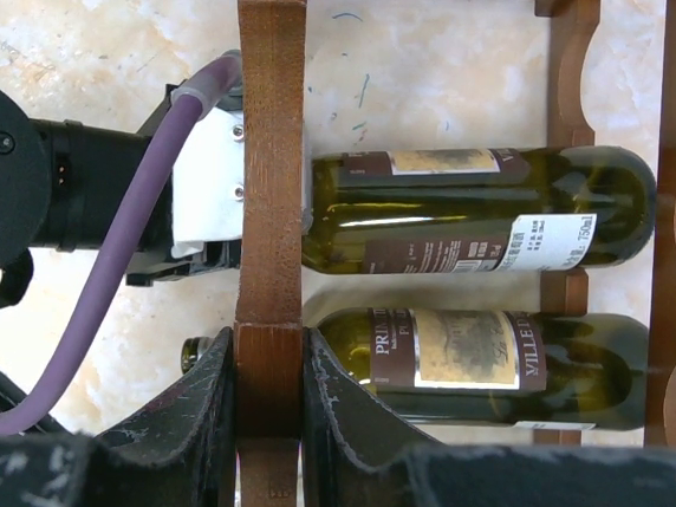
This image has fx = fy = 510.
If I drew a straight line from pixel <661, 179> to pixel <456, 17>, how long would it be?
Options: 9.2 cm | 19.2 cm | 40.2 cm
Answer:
19.2 cm
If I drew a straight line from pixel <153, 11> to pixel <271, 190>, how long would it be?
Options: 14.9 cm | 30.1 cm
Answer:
30.1 cm
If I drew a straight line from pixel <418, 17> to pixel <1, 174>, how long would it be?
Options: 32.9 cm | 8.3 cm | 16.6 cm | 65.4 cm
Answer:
32.9 cm
